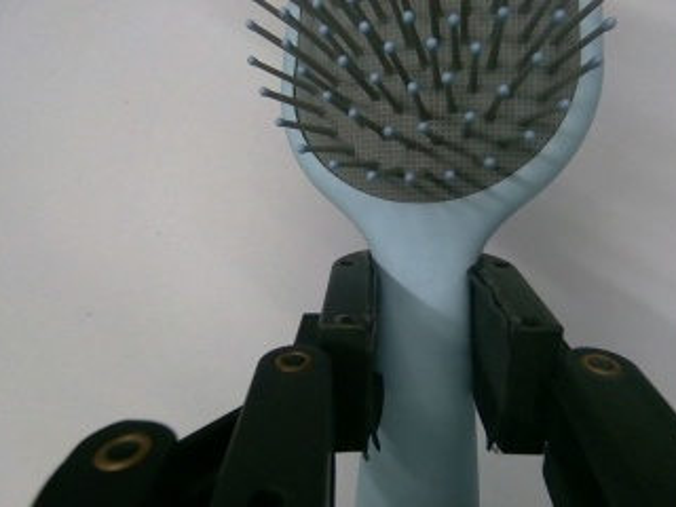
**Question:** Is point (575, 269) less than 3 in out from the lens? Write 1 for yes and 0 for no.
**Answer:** 0

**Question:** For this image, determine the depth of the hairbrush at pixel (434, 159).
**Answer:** That's 3 in.

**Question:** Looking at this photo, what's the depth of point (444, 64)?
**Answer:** It's roughly 3 in from the lens.

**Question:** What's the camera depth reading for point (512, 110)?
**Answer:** Estimated at 3 in.

